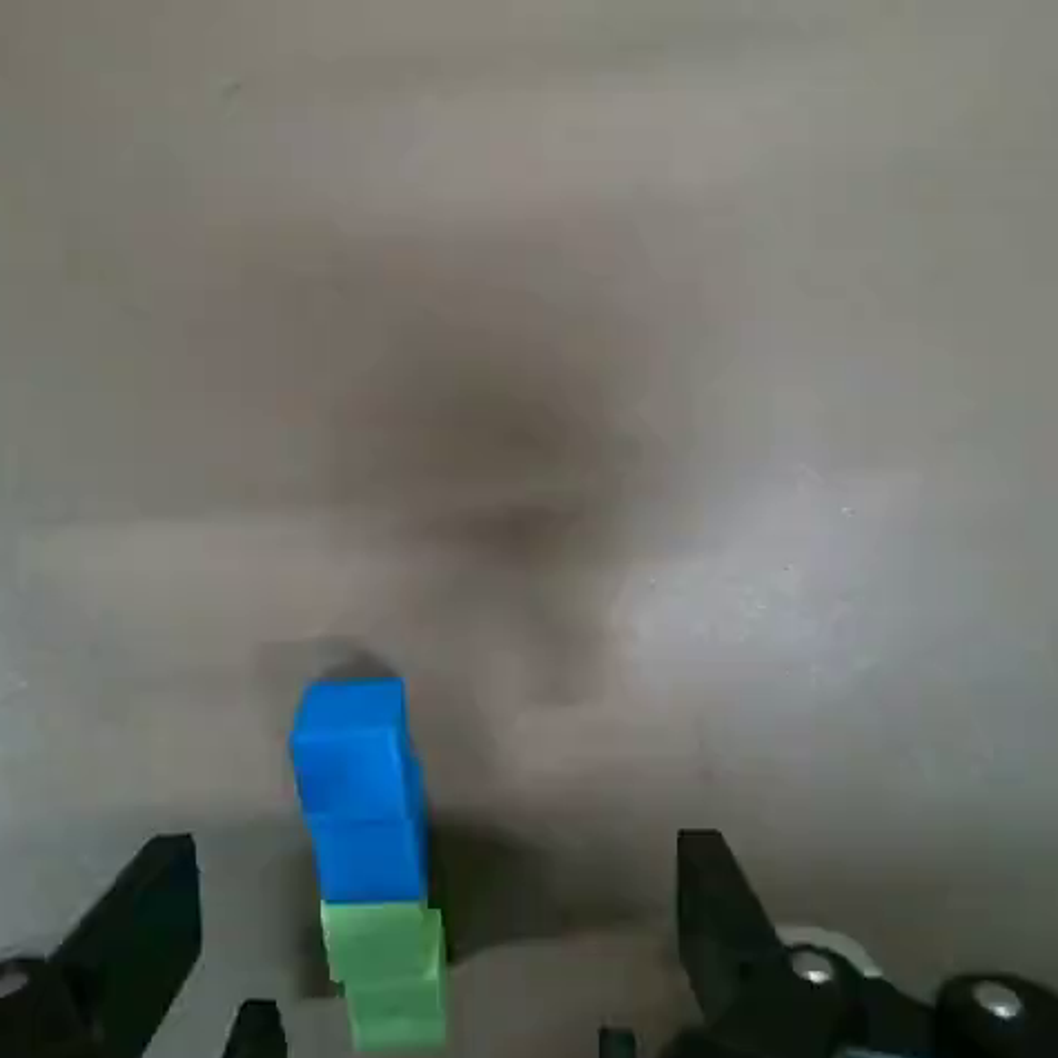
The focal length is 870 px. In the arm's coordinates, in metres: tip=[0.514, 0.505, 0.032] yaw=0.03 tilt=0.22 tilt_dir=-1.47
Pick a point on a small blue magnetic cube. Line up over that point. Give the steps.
Small blue magnetic cube: at (353, 758)
Spot straight below the gripper: (449, 767)
Offset right in the picture ≈ -0.015 m
Offset up in the picture ≈ 0.017 m
Picture right, in the arm's axes = (cos(yaw), sin(yaw)) = (cos(0.03), sin(0.03)) = (1.000, 0.030)
Picture up, in the arm's axes = (-sin(yaw), cos(yaw)) = (-0.030, 1.000)
Move = offset right × picture right + offset up × picture up = -0.015 × (1.000, 0.030) + 0.017 × (-0.030, 1.000) = (-0.016, 0.017) m
Goal = tip + move = (0.514, 0.505) + (-0.016, 0.017) = (0.498, 0.522) m
Length of the move = √((-0.016)² + 0.017²) = 0.023 m
Lined up already (within 0.02 m)? 0.023 ≥ 0.02, so no
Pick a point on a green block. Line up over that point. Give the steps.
Green block: at (379, 945)
Spot straight below the gripper: (449, 767)
Offset right in the picture ≈ -0.014 m
Offset up in the picture ≈ -0.025 m
Picture right, in the arm's axes = (cos(yaw), sin(yaw)) = (cos(0.03), sin(0.03)) = (1.000, 0.030)
Picture up, in the arm's axes = (-sin(yaw), cos(yaw)) = (-0.030, 1.000)
Move = offset right × picture right + offset up × picture up = -0.014 × (1.000, 0.030) + (-0.025) × (-0.030, 1.000) = (-0.013, -0.025) m
Goal = tip + move = (0.514, 0.505) + (-0.013, -0.025) = (0.501, 0.480) m
Length of the move = √((-0.013)² + (-0.025)²) = 0.028 m
Lined up already (within 0.02 m)? 0.028 ≥ 0.02, so no
